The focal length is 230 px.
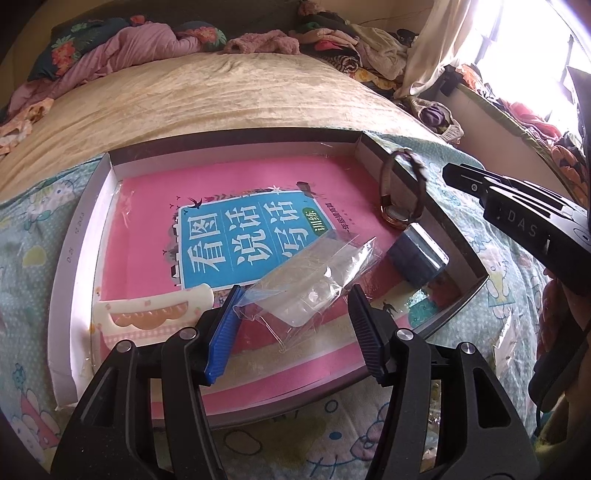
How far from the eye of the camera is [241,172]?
21.6 centimetres

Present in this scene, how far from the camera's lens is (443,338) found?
0.14 metres

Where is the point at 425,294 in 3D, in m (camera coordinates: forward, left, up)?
(0.160, -0.107, -0.049)

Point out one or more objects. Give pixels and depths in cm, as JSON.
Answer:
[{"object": "wristwatch", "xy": [401, 191], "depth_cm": 22.2}]

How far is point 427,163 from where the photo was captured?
334 millimetres

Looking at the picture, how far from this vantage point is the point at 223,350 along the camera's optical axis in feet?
0.26

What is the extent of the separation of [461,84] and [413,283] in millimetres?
1913

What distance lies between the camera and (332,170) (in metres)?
0.25

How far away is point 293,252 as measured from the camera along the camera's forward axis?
16.4 centimetres

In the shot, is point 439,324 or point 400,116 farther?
point 400,116

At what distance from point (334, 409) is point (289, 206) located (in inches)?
6.21

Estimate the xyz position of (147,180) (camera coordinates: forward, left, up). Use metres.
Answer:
(0.189, 0.148, 0.056)

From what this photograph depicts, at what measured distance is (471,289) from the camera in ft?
0.45

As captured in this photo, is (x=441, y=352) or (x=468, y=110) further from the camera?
(x=468, y=110)

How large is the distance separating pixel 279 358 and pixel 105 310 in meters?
0.10

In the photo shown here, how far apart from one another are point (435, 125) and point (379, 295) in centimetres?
144.4

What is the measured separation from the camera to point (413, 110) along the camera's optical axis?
1.15 metres

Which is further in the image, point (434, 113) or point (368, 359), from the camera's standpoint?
point (434, 113)
